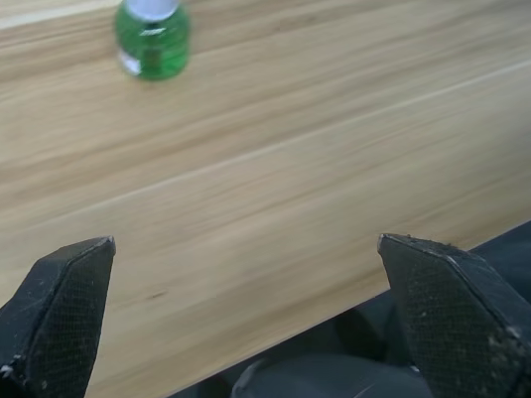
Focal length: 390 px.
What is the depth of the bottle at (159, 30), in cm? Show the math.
Real span ~ 3.9 cm
Endpoints: (115, 30), (189, 30)
Span in the image = 189 - 115 = 74 px
Depth = focal length * real span / span in the image = 390 * 3.9 / 74 = 20.6 cm
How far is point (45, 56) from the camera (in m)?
0.23
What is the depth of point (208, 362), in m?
0.21
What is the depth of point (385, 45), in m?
0.28
